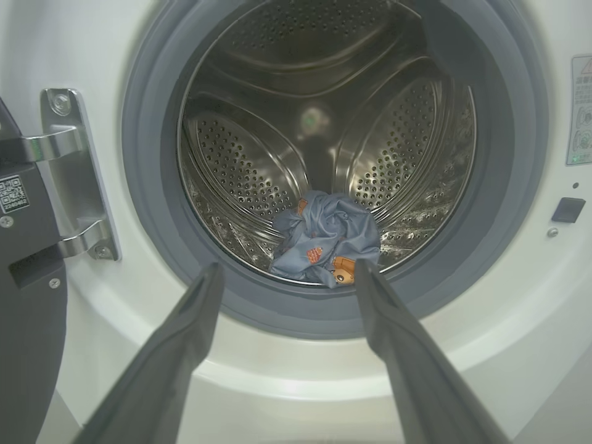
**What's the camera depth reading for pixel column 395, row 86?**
0.549 m

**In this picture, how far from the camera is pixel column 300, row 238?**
0.389 m

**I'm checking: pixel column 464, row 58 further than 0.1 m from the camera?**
yes

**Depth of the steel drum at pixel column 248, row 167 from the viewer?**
0.622 m

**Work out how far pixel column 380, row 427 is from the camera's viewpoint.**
0.365 m

